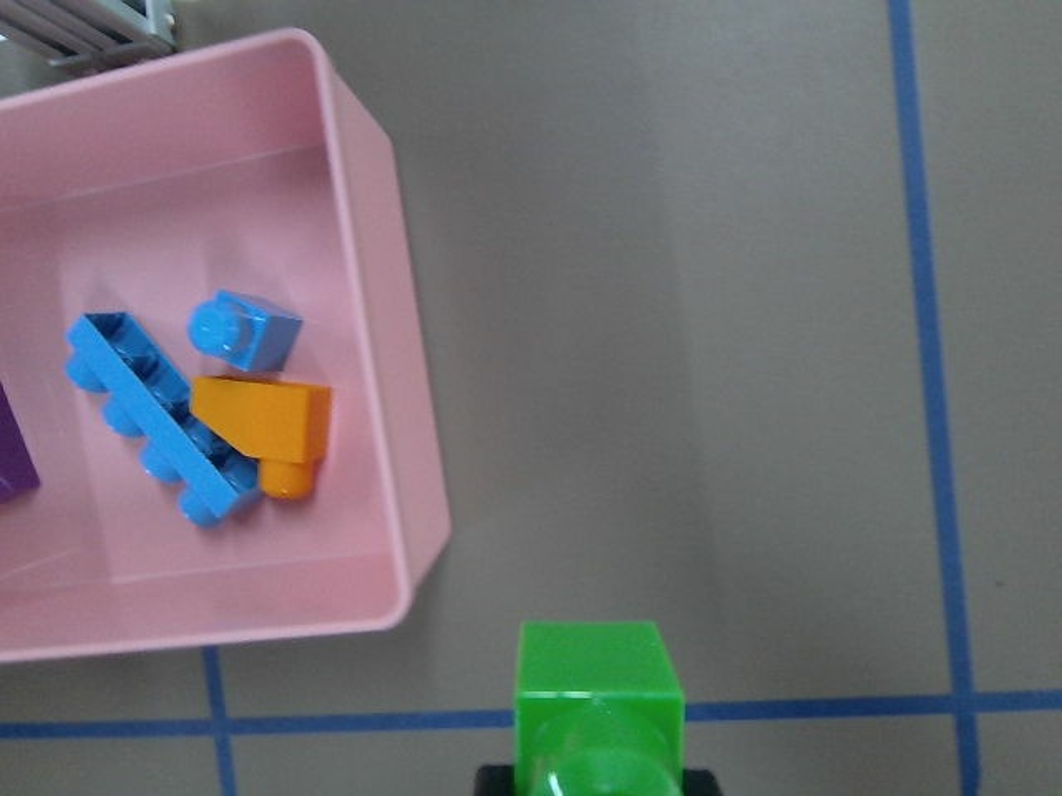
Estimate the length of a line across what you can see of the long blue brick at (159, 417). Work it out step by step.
Actual size ~ 13.0 cm
Opposite edges: (78, 320), (237, 510)
Apparent size = sqrt((237 - 78)**2 + (510 - 320)**2) = 248 px
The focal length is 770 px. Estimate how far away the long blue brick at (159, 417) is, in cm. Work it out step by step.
Depth = focal length * actual size / apparent size = 770 * 13.0 / 248 = 40.4 cm
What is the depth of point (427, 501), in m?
0.367
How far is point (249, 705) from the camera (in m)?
0.429
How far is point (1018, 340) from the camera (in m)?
0.359
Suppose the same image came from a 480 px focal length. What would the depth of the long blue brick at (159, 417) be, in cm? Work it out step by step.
Depth = focal length * actual size / apparent size = 480 * 13.0 / 248 = 25.2 cm
